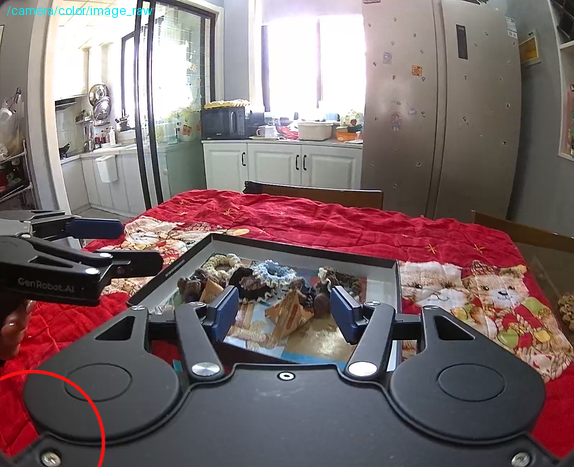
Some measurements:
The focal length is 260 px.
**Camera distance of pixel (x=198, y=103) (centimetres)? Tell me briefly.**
Estimated at 218 cm.

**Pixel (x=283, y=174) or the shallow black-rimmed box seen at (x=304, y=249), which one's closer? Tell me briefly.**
Looks like the shallow black-rimmed box seen at (x=304, y=249).

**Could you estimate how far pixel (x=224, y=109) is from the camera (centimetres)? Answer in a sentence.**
The depth is 198 cm.

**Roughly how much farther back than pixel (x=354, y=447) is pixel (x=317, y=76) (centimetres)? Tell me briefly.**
Around 199 cm, I think.

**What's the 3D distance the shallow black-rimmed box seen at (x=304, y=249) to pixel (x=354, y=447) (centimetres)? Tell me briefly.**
Close to 38 cm.

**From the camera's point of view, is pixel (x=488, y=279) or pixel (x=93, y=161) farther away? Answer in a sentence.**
Pixel (x=93, y=161) is further.

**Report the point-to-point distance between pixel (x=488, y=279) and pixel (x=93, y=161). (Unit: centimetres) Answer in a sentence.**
I get 370 cm.

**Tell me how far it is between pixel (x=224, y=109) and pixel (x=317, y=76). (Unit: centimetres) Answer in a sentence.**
They're about 83 cm apart.

